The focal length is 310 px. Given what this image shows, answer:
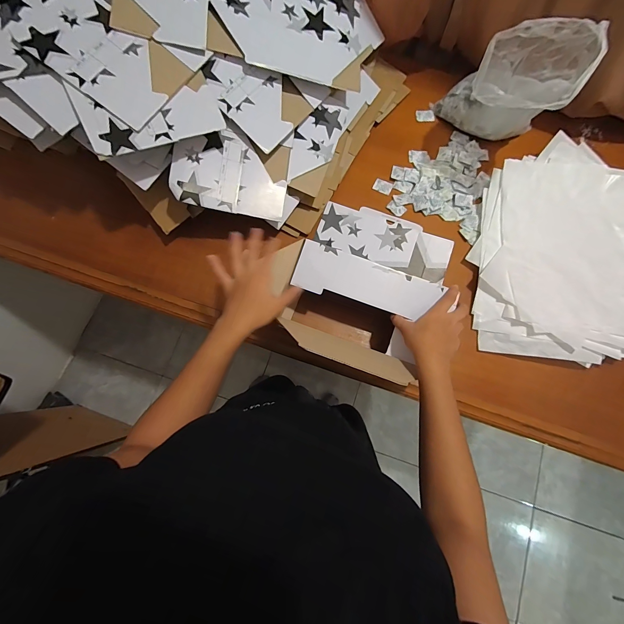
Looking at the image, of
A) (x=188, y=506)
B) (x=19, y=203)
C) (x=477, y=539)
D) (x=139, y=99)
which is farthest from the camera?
(x=19, y=203)

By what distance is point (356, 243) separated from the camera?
0.644m

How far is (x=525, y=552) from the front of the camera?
1.198 metres

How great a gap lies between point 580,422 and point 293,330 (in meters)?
0.561

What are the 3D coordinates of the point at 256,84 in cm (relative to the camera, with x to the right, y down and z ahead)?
(-9.9, -40.9, 55.3)

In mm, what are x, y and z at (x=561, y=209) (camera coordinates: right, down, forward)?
(522, -216, 643)

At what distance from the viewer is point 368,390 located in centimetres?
132.3

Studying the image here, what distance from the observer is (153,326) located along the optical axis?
4.553 feet

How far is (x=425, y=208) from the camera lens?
657 mm

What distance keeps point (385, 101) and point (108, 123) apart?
57.1 centimetres

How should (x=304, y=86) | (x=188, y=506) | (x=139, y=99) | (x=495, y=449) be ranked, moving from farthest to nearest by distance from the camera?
(x=495, y=449)
(x=304, y=86)
(x=139, y=99)
(x=188, y=506)

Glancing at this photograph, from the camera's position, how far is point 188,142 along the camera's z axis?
1.773ft

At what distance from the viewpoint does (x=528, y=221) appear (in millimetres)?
639

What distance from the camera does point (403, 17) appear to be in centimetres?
68.1

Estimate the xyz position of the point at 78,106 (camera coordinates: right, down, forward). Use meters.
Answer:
(-0.347, -0.306, 0.456)

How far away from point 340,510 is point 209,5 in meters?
0.812

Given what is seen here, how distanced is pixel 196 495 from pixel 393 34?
1.013m

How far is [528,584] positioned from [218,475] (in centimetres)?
146.5

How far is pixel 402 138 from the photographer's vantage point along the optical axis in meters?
0.703

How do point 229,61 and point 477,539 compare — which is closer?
point 477,539

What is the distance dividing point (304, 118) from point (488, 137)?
41.9cm

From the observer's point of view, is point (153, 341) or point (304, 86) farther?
point (153, 341)

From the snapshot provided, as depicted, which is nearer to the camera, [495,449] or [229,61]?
[229,61]
